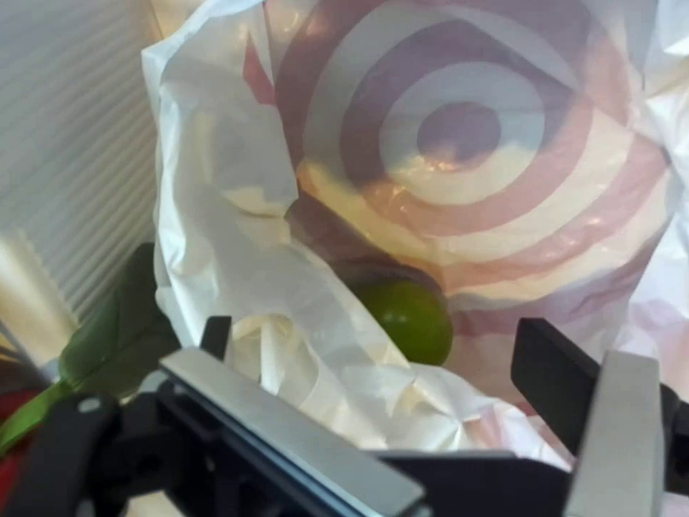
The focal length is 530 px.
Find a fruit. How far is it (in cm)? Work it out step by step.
Location: (405, 307)
Opposite edges: (386, 282), (446, 357)
Size in pixels = √((446 - 386)² + (357 - 282)²) = 96 px
Physical size ≈ 6.2 cm
Distance from the camera = focal length × physical size / size in pixels = 530 × 6.2 / 96 = 34.2 cm
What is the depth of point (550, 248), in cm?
32.1
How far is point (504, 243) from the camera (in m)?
0.327
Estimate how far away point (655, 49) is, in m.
0.243
